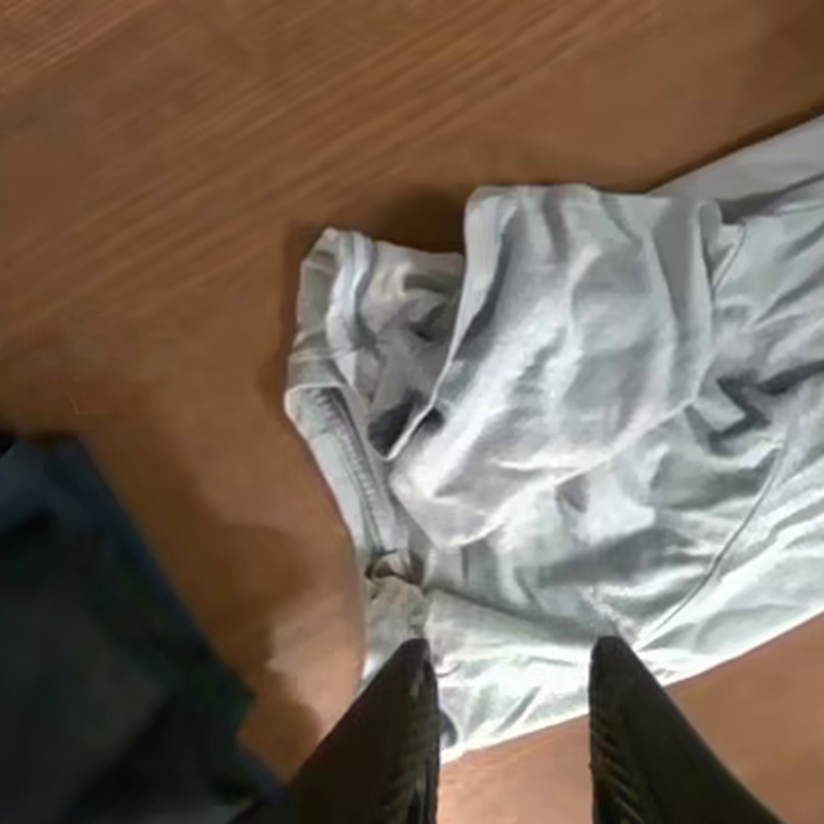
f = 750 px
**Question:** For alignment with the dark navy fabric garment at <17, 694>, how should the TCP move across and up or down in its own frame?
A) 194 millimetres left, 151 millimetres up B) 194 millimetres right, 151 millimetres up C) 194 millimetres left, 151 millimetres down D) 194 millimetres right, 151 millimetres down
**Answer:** C

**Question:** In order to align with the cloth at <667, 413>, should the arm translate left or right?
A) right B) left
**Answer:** A

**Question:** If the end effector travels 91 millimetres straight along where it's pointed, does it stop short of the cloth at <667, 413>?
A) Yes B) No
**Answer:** A

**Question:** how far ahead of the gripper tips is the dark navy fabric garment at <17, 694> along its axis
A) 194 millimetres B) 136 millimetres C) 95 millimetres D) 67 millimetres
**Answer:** B

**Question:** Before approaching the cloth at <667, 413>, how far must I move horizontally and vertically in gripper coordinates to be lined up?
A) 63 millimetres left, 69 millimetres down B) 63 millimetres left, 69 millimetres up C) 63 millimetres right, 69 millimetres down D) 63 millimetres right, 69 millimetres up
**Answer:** C

